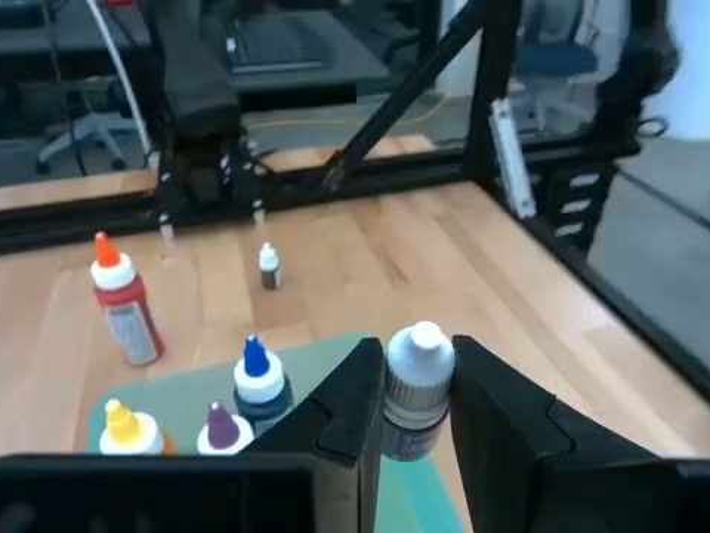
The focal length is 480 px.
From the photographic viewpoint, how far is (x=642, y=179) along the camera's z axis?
250.5 cm

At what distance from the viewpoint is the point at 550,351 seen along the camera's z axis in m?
0.41

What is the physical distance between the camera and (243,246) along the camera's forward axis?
0.55 meters

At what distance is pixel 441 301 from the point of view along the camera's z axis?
470mm

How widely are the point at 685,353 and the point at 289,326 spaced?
353mm

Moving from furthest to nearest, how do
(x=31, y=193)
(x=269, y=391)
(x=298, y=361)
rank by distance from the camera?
(x=31, y=193) > (x=298, y=361) > (x=269, y=391)

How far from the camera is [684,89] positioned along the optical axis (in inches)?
107.34

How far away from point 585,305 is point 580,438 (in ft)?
1.47

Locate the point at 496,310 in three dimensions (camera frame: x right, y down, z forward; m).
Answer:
(0.137, 0.042, 0.458)

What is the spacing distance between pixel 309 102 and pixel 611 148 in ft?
1.70

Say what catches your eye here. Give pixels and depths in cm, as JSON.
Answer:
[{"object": "orange cap", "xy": [105, 252], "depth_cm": 35.8}, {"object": "tiny white-capped food coloring bottle", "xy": [416, 388], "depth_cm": 9.5}]

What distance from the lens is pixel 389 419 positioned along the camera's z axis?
10.4cm

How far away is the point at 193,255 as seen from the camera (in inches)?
21.27

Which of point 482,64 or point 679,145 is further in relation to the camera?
point 679,145

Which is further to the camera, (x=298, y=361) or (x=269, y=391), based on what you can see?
(x=298, y=361)

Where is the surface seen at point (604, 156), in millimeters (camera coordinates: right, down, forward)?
(377, -167, 708)

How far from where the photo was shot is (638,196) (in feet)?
7.80

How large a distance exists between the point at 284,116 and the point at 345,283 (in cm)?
50.5
